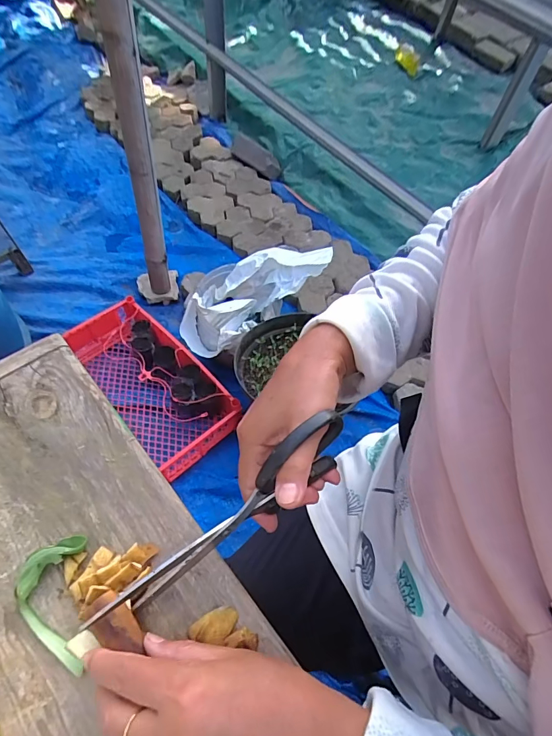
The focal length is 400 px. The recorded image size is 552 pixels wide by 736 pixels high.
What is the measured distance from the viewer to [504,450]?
211 millimetres

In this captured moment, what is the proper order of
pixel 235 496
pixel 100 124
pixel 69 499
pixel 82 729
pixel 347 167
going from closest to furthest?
pixel 82 729
pixel 69 499
pixel 235 496
pixel 347 167
pixel 100 124

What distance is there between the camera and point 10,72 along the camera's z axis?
7.370 feet

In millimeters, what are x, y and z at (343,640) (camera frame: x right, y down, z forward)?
(70, 285, 375)

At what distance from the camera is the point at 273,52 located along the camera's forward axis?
2.315m

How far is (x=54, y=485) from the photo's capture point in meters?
0.285

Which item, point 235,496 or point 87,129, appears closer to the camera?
point 235,496

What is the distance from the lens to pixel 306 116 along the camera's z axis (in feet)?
6.593

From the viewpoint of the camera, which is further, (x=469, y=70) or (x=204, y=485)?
(x=469, y=70)

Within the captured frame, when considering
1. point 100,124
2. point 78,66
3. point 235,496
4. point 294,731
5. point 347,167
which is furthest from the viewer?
point 78,66

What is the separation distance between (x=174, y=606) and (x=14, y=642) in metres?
0.104

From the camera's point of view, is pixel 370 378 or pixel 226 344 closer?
pixel 370 378

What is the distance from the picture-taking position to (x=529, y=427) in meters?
0.192

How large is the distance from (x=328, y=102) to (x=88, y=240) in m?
1.309

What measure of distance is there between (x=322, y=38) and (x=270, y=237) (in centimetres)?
152.7

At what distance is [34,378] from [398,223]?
1552mm

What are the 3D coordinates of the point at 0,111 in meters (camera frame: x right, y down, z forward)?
(-1.284, -1.157, 2.028)

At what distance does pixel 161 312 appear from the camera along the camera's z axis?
1358 mm

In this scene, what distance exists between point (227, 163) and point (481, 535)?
1.946 m

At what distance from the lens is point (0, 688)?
0.702 ft

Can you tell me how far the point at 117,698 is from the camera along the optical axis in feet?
0.593

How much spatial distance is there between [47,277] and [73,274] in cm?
8.3

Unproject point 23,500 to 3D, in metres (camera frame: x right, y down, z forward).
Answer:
(-0.188, 0.100, 0.277)
